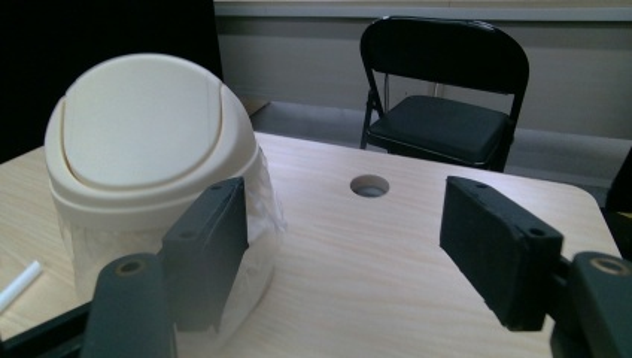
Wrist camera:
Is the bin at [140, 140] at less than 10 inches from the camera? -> yes
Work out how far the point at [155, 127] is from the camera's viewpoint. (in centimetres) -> 19.0 centimetres
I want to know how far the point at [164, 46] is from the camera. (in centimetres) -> 145.7 centimetres
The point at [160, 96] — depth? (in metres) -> 0.194 metres
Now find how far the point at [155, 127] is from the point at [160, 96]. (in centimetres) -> 2.0 centimetres
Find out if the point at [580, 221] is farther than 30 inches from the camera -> no
